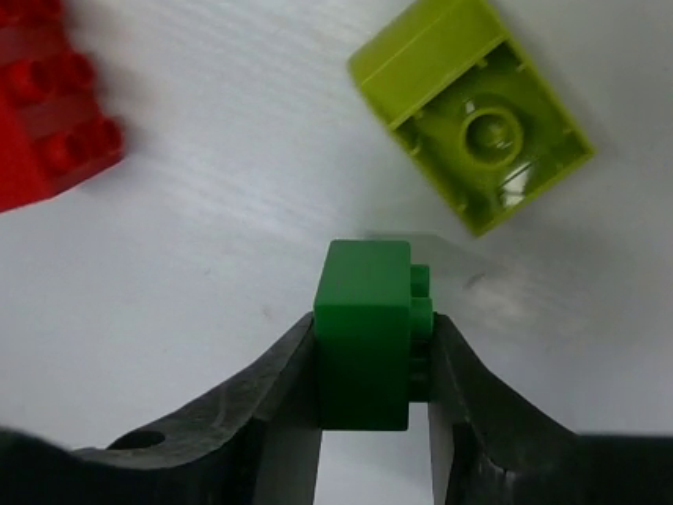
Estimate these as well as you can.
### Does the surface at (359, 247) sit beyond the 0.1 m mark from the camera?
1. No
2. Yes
2

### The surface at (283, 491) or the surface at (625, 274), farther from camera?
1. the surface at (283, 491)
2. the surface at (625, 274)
2

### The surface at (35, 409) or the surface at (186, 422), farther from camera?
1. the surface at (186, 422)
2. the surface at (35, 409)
2

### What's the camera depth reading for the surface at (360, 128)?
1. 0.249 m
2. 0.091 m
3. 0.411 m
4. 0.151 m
4

